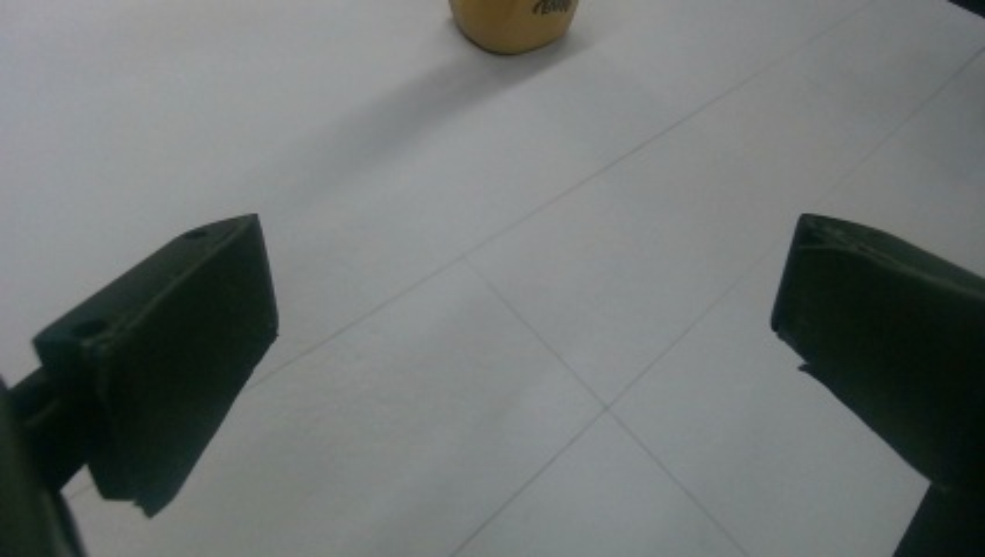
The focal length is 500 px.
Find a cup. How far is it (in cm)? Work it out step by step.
Position in the image: (512, 22)
Edge pixels: (458, 27), (568, 27)
Span in the image = 568 − 458 = 110 px
Real span ≈ 7.2 cm
Distance = focal length × real span / span in the image = 500 × 7.2 / 110 = 32.7 cm
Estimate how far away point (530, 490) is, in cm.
18.3
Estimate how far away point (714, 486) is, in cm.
19.3
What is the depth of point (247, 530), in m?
0.163
